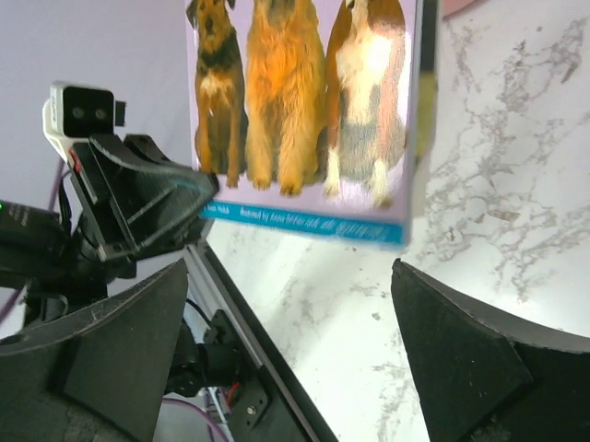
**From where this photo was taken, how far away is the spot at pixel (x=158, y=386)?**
0.116 m

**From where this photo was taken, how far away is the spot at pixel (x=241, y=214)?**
0.218 m

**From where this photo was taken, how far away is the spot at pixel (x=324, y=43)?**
0.175 m

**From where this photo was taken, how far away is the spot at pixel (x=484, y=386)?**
0.078 m

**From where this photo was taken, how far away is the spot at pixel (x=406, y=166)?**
0.161 m

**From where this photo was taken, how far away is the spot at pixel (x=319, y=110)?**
0.182 m

